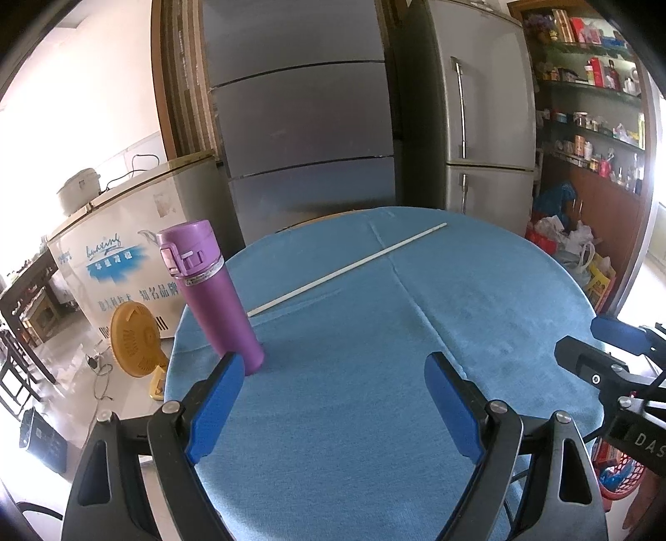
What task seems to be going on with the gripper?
Handling items on a table
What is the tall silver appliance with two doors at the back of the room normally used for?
It is used to keep food and drinks cold.
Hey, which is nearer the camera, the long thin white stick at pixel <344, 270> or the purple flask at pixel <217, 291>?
purple flask
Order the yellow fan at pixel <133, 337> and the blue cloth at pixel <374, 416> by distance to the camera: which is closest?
blue cloth
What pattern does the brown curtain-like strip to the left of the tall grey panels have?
Striped
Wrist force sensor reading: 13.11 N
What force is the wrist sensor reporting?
13.11 N
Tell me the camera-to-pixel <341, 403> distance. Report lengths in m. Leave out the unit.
0.285
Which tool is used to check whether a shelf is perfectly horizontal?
A spirit level
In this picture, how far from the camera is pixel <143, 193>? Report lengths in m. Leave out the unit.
0.751
